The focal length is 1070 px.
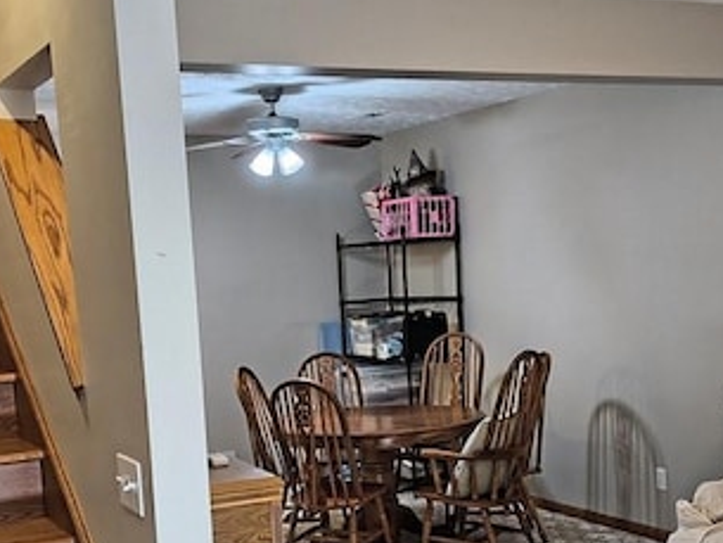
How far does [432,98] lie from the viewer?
5926 mm

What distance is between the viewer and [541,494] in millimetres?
6192

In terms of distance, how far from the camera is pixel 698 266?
512cm

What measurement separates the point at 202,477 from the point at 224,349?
5255mm

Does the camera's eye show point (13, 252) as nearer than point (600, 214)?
Yes

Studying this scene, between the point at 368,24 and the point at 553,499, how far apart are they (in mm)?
3543

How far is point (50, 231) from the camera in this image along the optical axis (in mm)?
2431

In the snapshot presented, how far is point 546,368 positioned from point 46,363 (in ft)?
9.59

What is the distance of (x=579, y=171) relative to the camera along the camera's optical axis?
5.80 meters

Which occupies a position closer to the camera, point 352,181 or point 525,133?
point 525,133

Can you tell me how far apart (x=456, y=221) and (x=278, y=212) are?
1310 mm

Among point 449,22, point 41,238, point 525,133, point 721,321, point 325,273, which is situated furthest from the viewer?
point 325,273

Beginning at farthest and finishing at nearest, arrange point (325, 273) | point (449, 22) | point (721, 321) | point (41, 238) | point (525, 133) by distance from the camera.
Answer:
point (325, 273)
point (525, 133)
point (721, 321)
point (449, 22)
point (41, 238)

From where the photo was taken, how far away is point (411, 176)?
6.99 m

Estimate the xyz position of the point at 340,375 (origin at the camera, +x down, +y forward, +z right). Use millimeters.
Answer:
(619, 6297, -128)

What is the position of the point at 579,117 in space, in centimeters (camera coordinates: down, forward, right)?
(-79, 577, 113)

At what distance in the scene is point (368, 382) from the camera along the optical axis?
6.93m

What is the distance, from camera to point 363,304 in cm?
749

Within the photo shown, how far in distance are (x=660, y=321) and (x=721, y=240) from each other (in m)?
0.55

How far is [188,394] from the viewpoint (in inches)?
76.5

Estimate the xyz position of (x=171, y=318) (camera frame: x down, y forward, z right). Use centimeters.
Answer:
(9, 193, -35)

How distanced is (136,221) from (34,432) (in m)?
1.03

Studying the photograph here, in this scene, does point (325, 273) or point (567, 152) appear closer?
point (567, 152)
